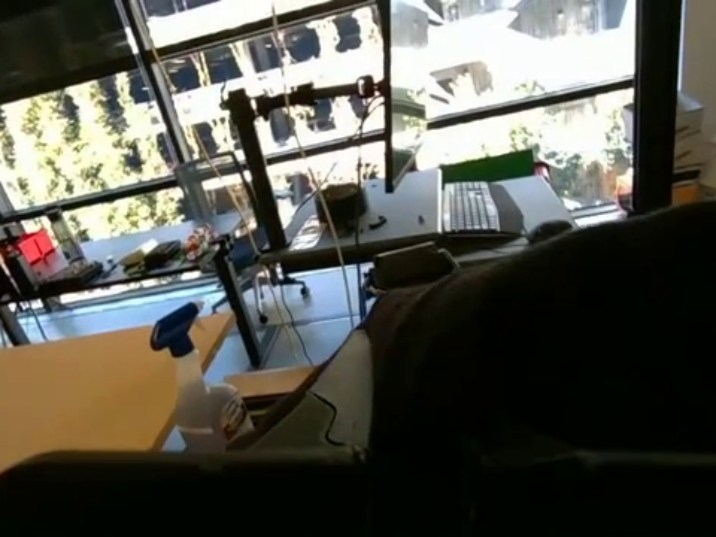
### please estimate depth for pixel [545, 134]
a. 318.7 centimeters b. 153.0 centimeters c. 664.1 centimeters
a. 318.7 centimeters

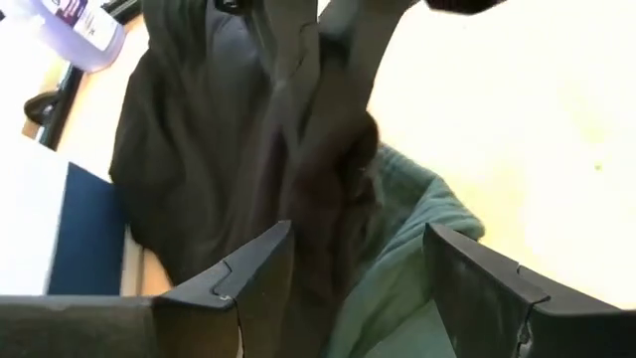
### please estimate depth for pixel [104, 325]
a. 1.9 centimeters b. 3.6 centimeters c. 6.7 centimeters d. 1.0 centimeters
b. 3.6 centimeters

